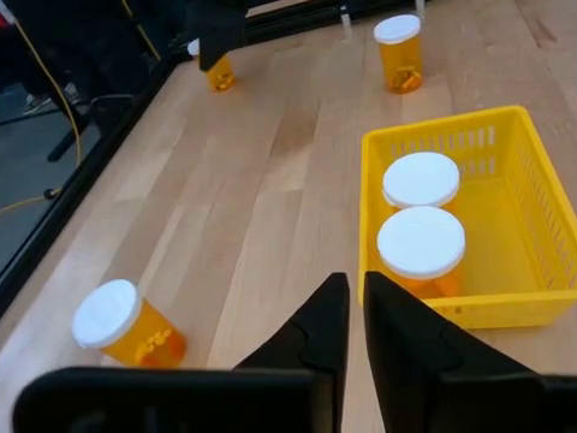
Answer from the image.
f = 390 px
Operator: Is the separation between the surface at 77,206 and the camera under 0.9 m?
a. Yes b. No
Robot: a
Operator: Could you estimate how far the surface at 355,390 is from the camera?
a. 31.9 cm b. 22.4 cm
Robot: b
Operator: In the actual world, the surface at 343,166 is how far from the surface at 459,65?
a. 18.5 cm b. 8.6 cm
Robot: a
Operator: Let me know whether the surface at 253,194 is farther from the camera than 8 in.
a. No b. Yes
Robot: b
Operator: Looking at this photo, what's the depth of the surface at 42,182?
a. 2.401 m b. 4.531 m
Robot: a
